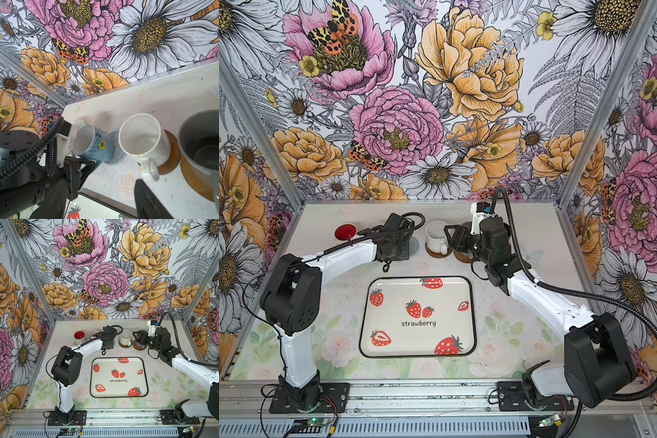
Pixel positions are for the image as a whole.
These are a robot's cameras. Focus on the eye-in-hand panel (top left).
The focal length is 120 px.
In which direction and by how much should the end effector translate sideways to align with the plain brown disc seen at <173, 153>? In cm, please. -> Right by 16.9 centimetres
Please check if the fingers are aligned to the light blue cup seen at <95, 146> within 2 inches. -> No
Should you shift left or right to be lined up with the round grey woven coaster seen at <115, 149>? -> Right
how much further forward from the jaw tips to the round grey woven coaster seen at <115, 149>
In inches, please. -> 9.3 inches
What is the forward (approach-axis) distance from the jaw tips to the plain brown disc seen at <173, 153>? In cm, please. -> 14.9 centimetres
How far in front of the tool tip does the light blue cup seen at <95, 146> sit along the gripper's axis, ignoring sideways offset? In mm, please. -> 180 millimetres
